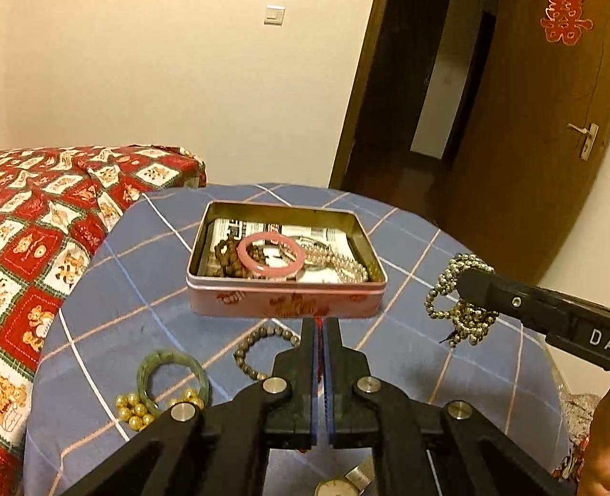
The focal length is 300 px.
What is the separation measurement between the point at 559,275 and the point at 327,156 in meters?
1.260

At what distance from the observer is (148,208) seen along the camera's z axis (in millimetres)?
382

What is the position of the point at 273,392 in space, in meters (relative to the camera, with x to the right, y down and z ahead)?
(-0.009, 0.041, 0.076)

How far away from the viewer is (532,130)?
986 mm

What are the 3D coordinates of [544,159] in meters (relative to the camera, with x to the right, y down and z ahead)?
(1.037, -0.391, 0.930)

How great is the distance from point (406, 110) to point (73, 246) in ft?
10.493

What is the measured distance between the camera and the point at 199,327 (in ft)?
0.860

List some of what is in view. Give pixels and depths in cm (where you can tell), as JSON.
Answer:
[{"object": "pink bangle", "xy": [270, 254]}, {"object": "green bangle", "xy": [172, 372]}, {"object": "red patterned quilt", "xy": [2, 265]}, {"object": "metallic bead strand", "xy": [461, 306]}, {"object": "open pink tin", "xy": [285, 301], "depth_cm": 27.7}, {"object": "brown door", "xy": [544, 135], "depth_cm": 91.2}]

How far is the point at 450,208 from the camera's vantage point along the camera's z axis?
1.756 m

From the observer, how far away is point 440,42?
7.531ft

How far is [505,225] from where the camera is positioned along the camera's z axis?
1196 mm

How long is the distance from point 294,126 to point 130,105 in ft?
2.997

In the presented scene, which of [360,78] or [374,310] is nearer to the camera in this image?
[374,310]

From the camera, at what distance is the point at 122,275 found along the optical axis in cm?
28.2

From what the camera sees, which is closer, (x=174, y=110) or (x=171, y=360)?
(x=171, y=360)

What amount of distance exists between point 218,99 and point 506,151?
4.846 ft

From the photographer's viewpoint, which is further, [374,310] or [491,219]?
[491,219]

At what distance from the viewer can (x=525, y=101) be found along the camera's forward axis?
1004 millimetres
